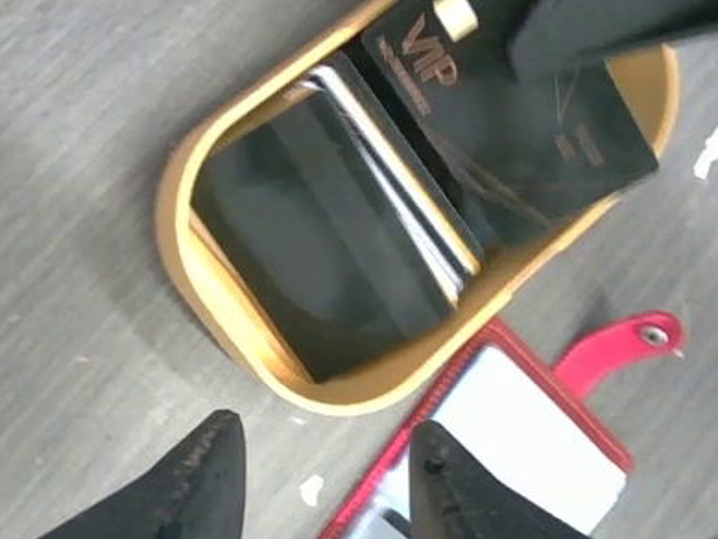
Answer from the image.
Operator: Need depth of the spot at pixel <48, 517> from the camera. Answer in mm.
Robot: about 246 mm
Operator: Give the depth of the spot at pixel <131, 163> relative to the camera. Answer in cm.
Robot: about 25.1 cm
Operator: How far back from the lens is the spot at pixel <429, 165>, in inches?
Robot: about 10.0 in
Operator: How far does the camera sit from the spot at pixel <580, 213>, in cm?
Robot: about 25.4 cm
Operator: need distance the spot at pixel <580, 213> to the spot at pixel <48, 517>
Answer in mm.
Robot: about 194 mm
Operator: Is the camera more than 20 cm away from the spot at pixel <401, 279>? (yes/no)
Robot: yes
